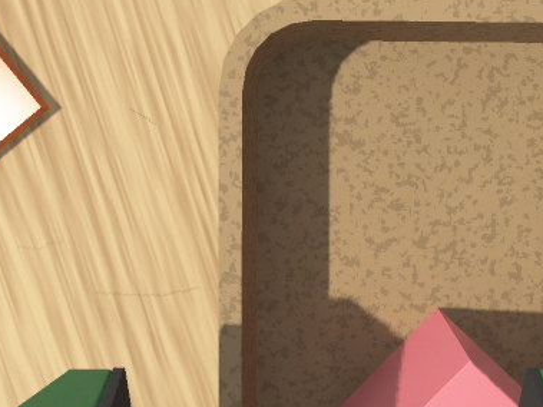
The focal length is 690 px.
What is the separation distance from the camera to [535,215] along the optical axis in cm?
19.3

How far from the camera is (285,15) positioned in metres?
0.162

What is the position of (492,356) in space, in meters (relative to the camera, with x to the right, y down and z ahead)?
(0.065, 0.045, 0.198)

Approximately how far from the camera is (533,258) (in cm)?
19.4

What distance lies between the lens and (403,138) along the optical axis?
0.194 meters

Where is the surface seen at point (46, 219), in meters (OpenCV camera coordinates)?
(-0.066, 0.005, 0.209)

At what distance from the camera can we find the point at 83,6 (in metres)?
0.202

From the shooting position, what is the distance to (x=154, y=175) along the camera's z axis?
0.672ft

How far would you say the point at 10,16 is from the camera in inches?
8.05

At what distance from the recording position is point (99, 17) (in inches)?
7.96
